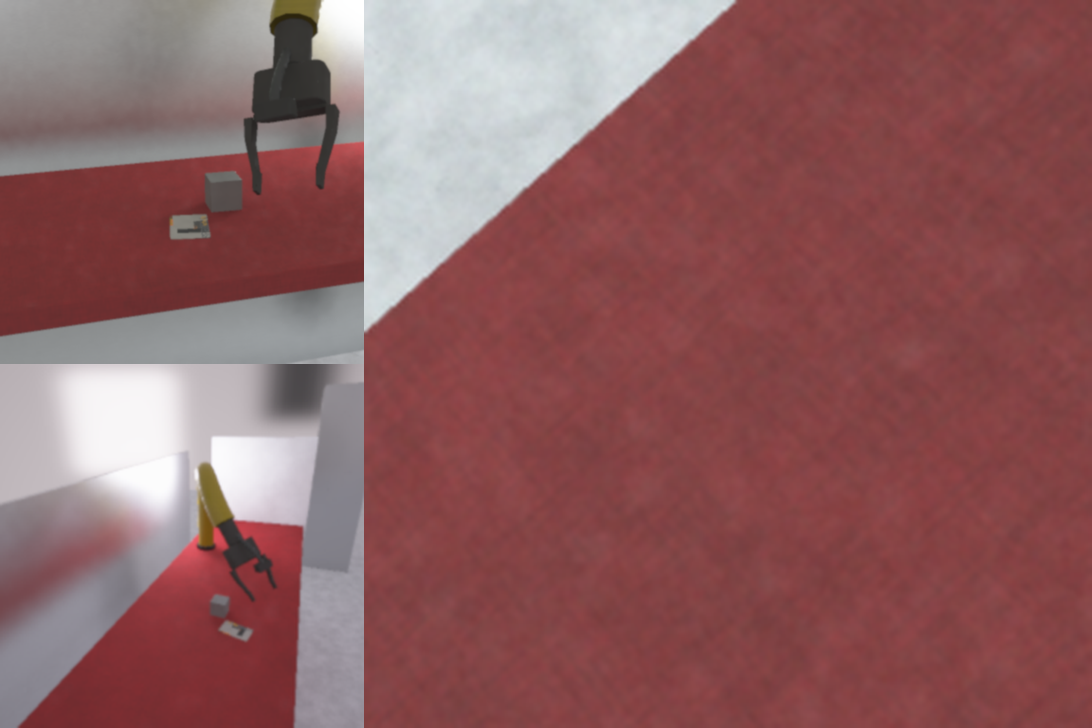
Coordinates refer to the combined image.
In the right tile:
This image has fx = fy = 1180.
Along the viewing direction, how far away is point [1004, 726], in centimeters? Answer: About 14.3 centimeters from the camera.
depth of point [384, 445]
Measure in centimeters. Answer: It's 17.3 centimeters away.
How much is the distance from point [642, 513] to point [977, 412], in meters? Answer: Around 0.047 meters.
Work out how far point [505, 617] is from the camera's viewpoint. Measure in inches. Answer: It's 6.3 inches away.
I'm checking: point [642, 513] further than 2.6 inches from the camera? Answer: Yes
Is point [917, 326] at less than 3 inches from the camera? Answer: No
